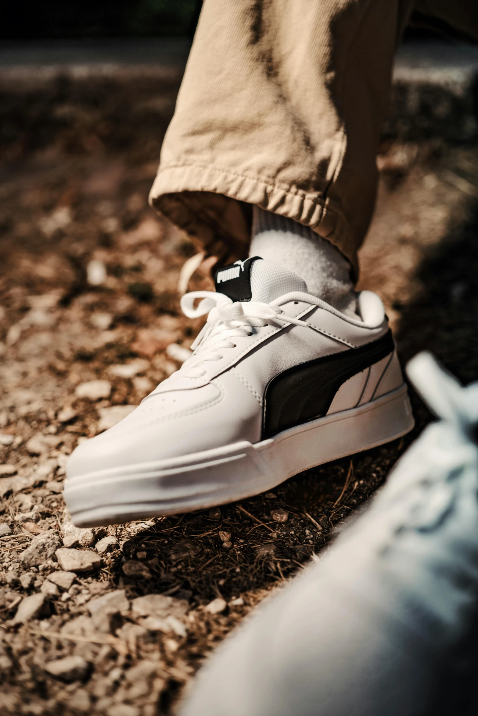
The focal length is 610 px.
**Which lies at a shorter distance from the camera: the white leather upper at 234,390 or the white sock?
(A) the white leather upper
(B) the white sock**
(A) the white leather upper

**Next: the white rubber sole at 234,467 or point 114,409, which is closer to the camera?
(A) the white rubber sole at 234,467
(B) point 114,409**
(A) the white rubber sole at 234,467

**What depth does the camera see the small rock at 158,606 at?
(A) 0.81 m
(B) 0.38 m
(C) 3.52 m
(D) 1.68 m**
(B) 0.38 m

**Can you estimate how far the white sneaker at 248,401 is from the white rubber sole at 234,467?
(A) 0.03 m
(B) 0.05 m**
(B) 0.05 m

